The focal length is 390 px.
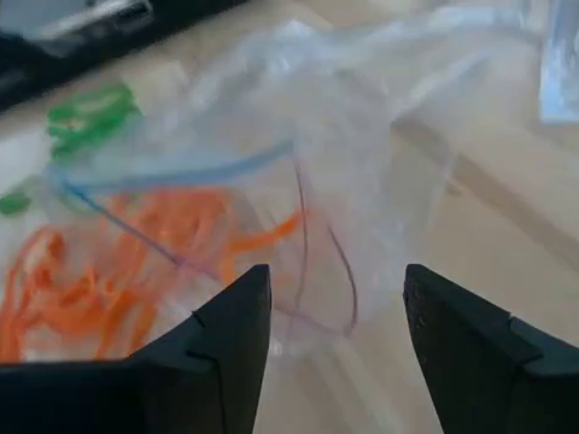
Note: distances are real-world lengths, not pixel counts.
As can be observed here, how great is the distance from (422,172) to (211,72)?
0.669ft

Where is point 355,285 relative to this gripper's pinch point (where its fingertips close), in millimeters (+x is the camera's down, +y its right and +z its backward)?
(11, 12, -58)

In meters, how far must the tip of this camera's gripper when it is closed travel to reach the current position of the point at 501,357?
0.050

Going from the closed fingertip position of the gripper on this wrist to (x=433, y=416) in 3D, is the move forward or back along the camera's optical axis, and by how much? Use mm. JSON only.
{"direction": "forward", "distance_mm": 20}

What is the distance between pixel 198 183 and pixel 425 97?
0.147 meters

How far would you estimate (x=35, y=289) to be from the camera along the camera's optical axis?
212mm

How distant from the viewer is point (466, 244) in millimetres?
165

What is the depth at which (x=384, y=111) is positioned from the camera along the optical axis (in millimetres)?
235

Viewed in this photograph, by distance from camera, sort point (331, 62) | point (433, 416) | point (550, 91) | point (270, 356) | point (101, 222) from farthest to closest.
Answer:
point (331, 62) > point (101, 222) > point (550, 91) > point (270, 356) > point (433, 416)

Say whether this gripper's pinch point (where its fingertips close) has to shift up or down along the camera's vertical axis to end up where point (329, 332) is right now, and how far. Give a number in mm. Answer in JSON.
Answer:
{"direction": "down", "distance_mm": 28}

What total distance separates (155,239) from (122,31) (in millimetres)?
258

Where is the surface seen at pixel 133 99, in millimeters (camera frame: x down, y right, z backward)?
(-96, -126, -324)

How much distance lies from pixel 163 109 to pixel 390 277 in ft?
0.732

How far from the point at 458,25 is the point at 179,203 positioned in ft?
0.759

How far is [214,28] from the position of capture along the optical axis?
37.6 cm

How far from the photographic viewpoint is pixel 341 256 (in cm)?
17.8

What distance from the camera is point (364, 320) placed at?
156 mm

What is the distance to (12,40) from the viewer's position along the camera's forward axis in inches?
13.50

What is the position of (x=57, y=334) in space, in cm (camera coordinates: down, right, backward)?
(5.6, -11.0, -19.1)

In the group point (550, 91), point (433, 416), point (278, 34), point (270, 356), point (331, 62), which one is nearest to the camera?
point (433, 416)

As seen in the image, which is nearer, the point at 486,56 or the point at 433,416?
the point at 433,416

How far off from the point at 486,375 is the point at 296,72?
0.857ft

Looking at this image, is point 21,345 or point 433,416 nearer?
point 433,416

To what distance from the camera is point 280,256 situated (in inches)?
7.35

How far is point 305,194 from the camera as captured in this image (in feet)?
0.681

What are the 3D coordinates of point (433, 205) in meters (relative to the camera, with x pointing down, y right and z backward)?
(-0.005, 0.068, -0.182)

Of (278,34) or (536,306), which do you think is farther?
(278,34)
